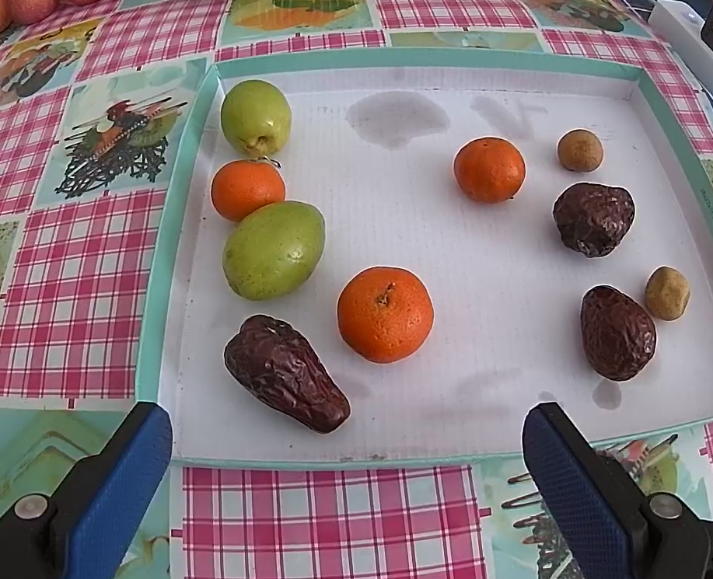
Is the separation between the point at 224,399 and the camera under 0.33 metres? Yes.
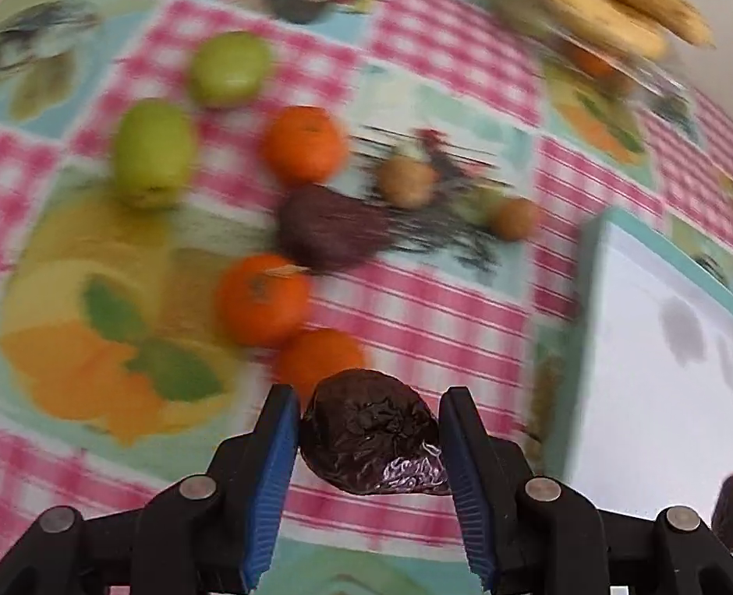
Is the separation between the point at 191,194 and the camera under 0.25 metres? Yes.
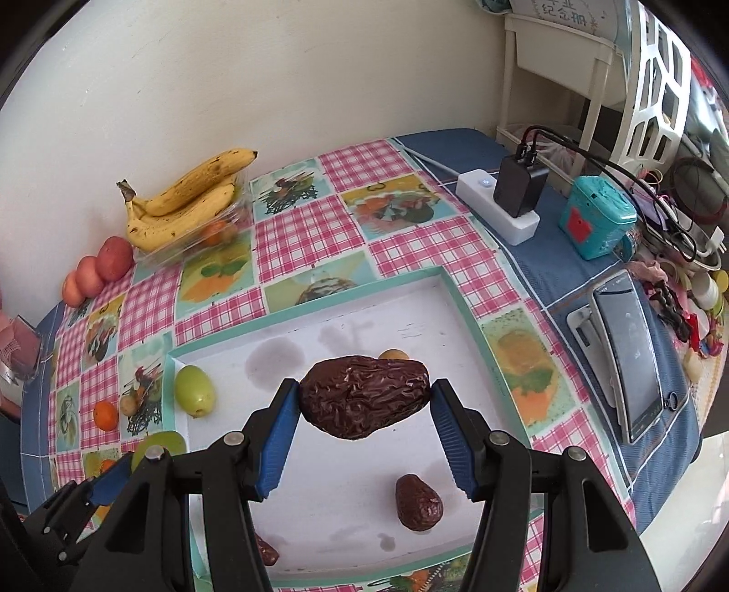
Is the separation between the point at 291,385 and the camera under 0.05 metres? No.
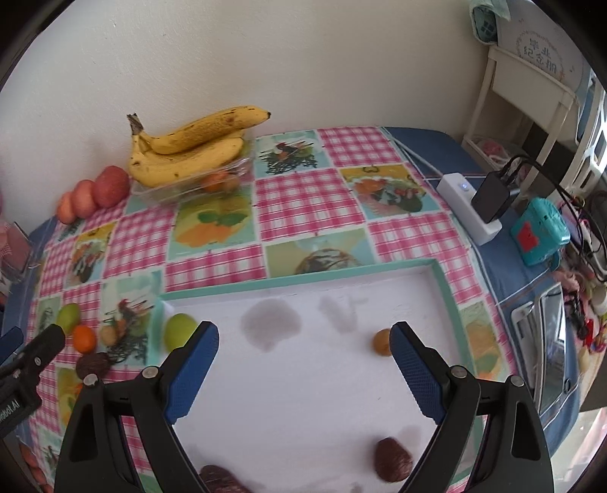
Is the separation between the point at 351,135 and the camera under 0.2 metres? No.
